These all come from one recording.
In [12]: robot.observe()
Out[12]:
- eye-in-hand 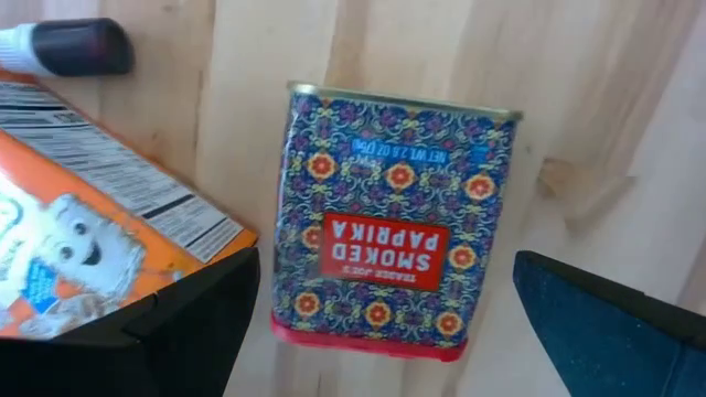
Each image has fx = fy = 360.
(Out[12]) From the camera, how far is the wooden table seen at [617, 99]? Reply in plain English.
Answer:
About 5.2 inches.
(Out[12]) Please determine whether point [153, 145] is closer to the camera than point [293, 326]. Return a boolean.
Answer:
False
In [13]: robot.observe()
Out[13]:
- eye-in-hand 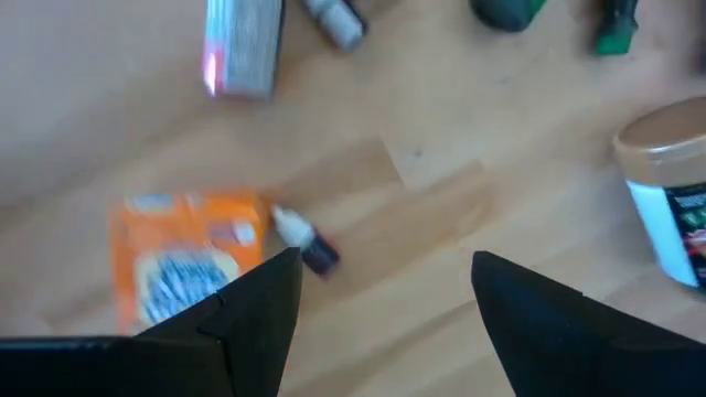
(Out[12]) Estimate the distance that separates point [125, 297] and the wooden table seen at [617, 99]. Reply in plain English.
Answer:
They're about 7.3 inches apart.
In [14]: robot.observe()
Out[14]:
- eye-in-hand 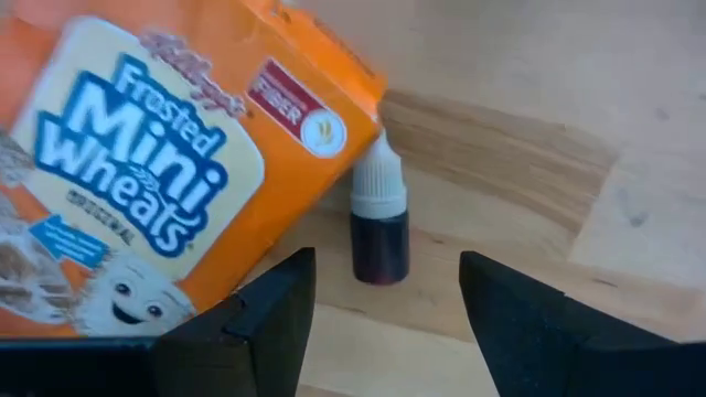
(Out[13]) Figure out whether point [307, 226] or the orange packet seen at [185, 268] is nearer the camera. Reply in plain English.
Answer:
That's the orange packet seen at [185, 268].
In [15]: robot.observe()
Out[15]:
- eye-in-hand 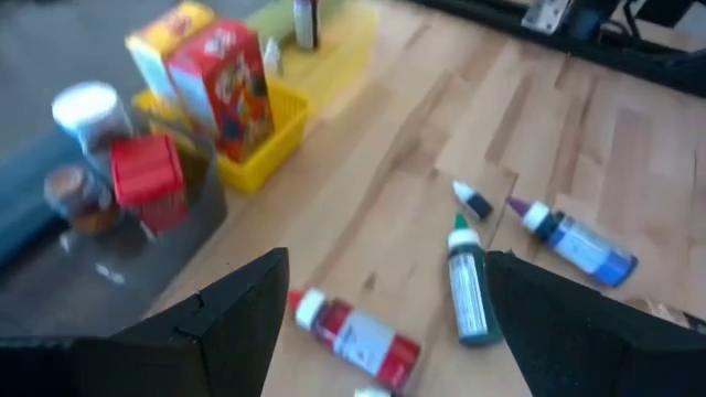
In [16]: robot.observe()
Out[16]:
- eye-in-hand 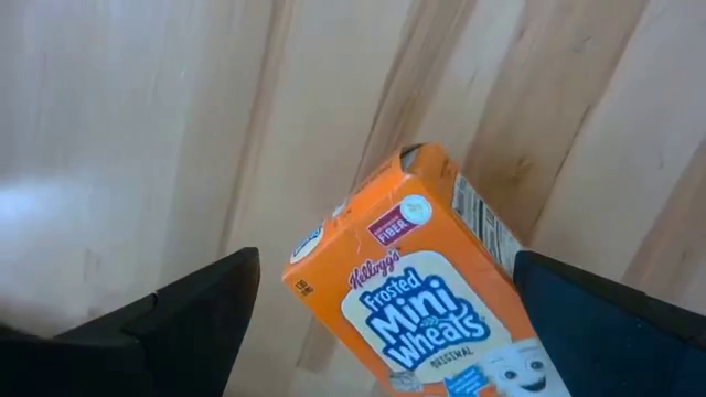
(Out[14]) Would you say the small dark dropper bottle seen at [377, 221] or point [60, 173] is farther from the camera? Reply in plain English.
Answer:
The more distant is the small dark dropper bottle seen at [377, 221].
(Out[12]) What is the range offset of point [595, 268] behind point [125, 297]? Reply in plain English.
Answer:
Around 1.5 inches deeper.
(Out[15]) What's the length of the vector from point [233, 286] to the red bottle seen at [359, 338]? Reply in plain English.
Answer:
The distance is about 7.9 inches.
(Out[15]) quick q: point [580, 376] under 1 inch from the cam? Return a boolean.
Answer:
False
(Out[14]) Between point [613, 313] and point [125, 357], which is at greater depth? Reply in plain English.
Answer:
Point [613, 313] is more distant.
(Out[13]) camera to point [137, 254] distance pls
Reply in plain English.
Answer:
Approximately 6.7 inches.
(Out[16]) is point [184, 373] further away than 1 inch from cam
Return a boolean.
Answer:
True
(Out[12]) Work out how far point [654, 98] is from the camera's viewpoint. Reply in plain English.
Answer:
About 5.2 inches.
